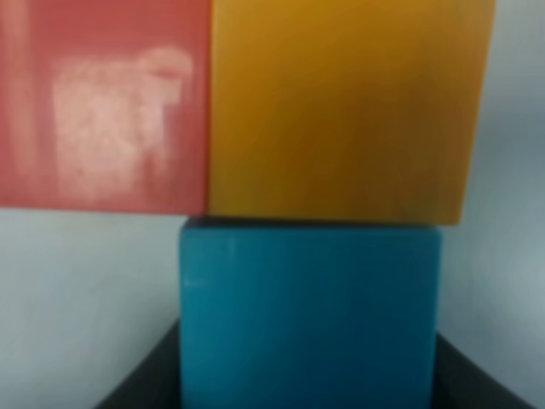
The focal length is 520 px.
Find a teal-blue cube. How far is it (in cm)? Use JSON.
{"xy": [309, 317], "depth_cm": 9.1}
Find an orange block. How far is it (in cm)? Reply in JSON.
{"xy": [345, 100], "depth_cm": 8.5}
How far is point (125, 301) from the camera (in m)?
0.123
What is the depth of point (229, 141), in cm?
8.5
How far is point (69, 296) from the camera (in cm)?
12.1
